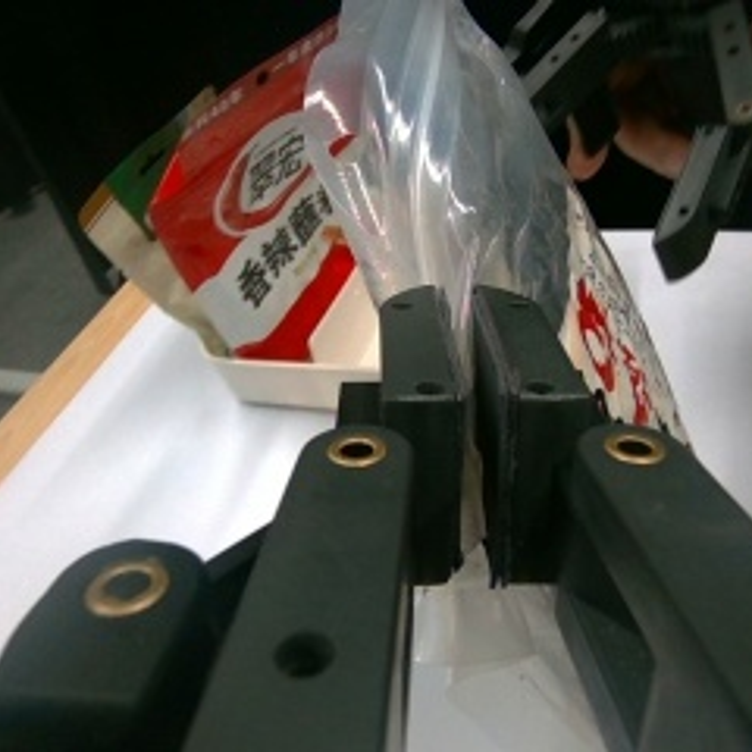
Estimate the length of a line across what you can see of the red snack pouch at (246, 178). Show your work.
Physical size ≈ 16.3 cm
Opposite edges: (239, 80), (261, 355)
Apparent size = √((261 − 239)² + (355 − 80)²) = 276 px
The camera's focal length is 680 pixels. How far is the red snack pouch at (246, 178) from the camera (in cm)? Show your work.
Depth = focal length × physical size / apparent size = 680 × 16.3 / 276 = 40.2 cm
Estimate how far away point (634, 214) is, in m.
0.617
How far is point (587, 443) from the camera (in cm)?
7.8
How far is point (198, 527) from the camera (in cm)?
40.5
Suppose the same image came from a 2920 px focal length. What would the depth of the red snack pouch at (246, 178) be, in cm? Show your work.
Depth = focal length × physical size / apparent size = 2920 × 16.3 / 276 = 172.4 cm
